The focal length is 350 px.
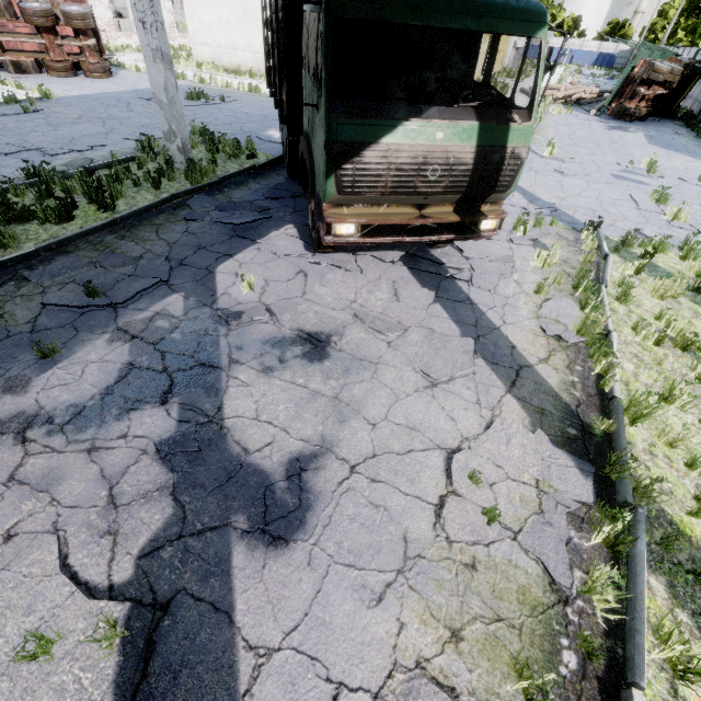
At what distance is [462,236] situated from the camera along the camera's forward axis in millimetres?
5457

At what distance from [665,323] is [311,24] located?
7.25m

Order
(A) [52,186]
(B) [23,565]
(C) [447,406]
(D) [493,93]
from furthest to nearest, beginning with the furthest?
1. (A) [52,186]
2. (D) [493,93]
3. (C) [447,406]
4. (B) [23,565]

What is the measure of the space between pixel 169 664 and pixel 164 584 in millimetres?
515

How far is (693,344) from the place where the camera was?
17.3ft

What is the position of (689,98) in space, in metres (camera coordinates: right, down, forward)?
(26.17, -19.49, 27.06)

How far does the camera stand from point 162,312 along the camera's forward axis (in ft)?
16.9

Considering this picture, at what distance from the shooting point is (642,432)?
4219 mm

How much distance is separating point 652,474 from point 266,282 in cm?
574

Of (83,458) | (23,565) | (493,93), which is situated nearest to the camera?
(23,565)

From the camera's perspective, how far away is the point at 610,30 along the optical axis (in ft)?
218

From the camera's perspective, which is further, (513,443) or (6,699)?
(513,443)

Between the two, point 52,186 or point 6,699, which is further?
point 52,186

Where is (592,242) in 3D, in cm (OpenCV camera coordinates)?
(529, -236, 768)

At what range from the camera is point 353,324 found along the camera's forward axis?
529 cm

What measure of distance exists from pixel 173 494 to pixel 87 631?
41.2 inches

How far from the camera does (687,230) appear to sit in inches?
359

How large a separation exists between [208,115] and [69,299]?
13073 mm

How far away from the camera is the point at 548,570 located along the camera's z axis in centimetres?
301

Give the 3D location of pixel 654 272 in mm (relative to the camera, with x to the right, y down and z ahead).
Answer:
(6311, -1626, 7277)

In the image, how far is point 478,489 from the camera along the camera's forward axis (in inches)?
137

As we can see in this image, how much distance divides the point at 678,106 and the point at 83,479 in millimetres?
38600

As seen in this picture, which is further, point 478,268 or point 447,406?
point 478,268
